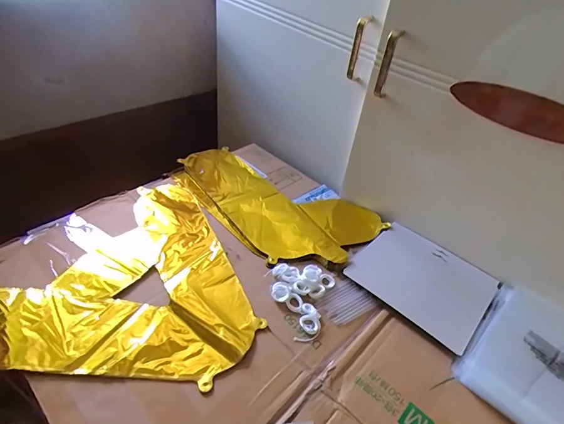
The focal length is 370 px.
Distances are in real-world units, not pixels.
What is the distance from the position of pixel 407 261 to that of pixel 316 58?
1153mm

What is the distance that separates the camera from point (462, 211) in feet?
2.206

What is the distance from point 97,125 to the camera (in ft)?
3.327

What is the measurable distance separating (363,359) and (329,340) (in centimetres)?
4.9

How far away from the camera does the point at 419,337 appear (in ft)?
1.716

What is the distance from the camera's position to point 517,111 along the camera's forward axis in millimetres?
482

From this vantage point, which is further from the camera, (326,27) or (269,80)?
(326,27)

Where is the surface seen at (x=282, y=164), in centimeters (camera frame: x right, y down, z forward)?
(0.1, -11.0, 84.0)

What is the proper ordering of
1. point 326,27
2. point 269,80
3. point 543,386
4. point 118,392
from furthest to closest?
point 326,27
point 269,80
point 543,386
point 118,392

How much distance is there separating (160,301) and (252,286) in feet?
0.433

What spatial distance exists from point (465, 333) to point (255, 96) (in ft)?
3.759

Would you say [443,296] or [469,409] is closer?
[469,409]

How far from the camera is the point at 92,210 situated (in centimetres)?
64.5

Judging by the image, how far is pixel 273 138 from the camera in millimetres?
1614

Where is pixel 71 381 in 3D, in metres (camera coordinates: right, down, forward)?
(-0.244, 0.197, 0.425)

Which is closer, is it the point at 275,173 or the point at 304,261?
the point at 304,261

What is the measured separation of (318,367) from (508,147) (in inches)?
19.34

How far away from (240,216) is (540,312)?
0.508 meters

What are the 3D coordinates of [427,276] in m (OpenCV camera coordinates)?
(0.238, 0.106, 0.601)

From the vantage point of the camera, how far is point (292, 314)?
526 millimetres

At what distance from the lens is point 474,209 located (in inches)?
26.17

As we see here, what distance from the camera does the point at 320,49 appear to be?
5.055 ft

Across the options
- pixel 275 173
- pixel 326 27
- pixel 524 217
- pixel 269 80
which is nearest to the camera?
pixel 524 217
